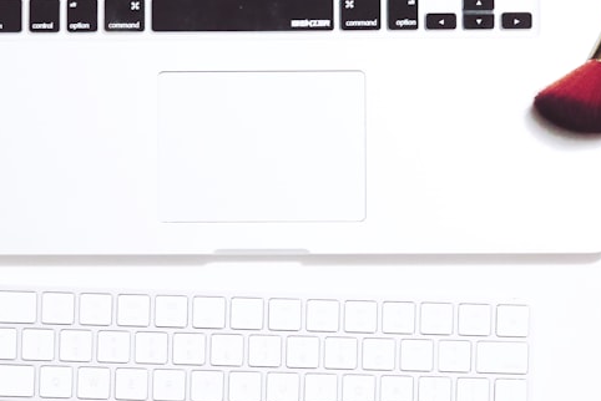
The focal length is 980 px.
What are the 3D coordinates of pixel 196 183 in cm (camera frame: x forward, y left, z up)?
(61, 7, 1)

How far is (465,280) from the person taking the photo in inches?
25.1

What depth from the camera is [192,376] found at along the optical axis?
62 centimetres

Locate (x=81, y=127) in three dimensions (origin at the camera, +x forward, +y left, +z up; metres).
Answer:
(0.61, 0.14, 0.05)

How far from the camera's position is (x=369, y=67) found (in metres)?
0.61

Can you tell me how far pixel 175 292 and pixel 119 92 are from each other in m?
0.13

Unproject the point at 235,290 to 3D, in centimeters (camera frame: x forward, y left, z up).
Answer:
(62, 4, -6)

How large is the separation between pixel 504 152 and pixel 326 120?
0.37ft

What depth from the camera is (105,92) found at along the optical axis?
605 mm

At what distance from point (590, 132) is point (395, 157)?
12cm

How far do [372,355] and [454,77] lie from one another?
0.18m

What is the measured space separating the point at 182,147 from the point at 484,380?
0.79 feet

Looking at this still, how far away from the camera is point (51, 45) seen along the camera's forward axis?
0.60m

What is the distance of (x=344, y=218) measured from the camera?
0.62 metres

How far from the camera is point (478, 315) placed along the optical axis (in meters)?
0.63

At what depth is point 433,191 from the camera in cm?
62

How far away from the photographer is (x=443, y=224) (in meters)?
0.62

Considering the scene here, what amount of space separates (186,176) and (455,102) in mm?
175
